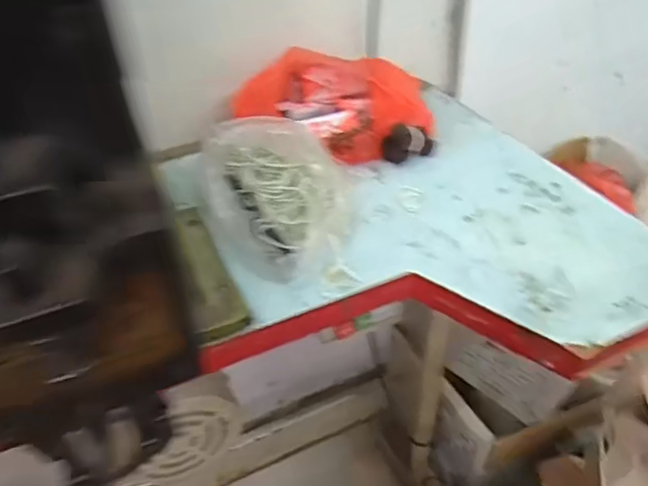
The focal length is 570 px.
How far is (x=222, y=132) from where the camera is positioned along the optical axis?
56.5 centimetres

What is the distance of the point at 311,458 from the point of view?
3.731 feet

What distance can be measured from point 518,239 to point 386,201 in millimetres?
144

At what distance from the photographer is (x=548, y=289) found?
1.741 feet

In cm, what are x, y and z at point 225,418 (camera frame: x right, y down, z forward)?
(-10.4, 18.5, 59.7)

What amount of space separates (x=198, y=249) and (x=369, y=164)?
0.819 ft

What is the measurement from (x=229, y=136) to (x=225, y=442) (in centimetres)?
33.0

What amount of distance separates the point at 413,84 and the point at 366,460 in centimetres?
78.0

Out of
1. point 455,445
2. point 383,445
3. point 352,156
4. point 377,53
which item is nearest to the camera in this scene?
point 352,156

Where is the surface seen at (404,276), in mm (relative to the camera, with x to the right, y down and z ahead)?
(77, 33, 554)

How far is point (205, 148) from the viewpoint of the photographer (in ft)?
1.866

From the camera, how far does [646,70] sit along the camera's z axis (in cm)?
146.2

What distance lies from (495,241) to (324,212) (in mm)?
175

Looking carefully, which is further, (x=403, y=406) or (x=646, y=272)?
(x=403, y=406)

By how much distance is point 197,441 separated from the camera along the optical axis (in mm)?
608

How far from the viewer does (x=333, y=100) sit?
0.765 metres

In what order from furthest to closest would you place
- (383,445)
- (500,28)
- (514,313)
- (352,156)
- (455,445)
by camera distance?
1. (500,28)
2. (383,445)
3. (455,445)
4. (352,156)
5. (514,313)

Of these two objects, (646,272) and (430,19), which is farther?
(430,19)

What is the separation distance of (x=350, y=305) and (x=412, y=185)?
0.605 ft

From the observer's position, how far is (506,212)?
61.8 centimetres

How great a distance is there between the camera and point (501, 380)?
39.47 inches

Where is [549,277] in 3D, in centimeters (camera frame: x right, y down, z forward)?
(21.0, 3.2, 54.3)

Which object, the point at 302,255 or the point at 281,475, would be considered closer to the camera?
the point at 302,255
